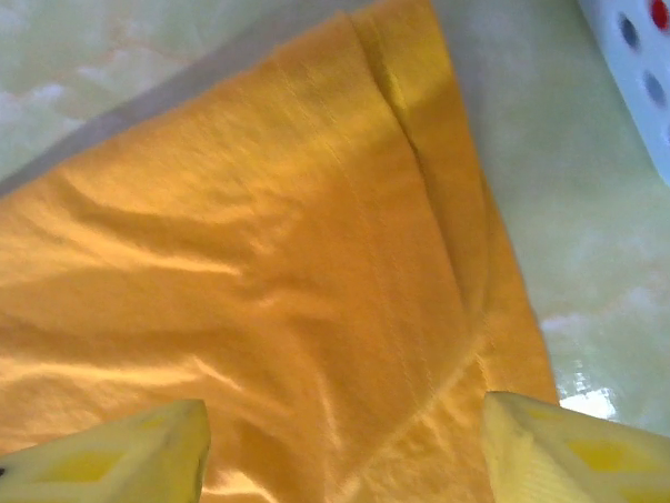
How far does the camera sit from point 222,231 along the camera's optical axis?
0.15 m

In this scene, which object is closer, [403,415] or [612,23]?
[612,23]

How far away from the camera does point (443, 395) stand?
151mm

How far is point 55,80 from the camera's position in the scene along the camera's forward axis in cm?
16.0

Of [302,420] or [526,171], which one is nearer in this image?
[526,171]

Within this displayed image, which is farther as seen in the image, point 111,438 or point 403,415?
point 403,415

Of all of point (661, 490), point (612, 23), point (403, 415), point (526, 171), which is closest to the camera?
point (661, 490)

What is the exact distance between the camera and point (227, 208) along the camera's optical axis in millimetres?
152

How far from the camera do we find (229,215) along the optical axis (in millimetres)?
153

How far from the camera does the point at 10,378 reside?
0.620 feet

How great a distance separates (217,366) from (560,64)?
0.15m

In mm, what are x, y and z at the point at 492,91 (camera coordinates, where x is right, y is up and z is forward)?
(47, 48, 129)

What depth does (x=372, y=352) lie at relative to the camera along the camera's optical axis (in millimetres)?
150

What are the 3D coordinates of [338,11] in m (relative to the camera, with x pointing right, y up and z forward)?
(0.001, 0.075, 0.133)

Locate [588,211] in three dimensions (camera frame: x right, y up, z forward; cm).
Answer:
(7.7, 1.2, 13.0)

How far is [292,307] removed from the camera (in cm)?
15.5

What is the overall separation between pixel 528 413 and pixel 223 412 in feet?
0.41

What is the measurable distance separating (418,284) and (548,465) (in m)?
0.08

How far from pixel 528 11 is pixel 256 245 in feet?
0.37

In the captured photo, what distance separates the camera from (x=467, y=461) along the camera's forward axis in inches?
6.14

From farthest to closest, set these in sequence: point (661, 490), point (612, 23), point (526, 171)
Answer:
point (526, 171), point (612, 23), point (661, 490)

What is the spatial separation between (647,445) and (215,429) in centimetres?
14.8

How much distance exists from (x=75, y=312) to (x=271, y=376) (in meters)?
0.09
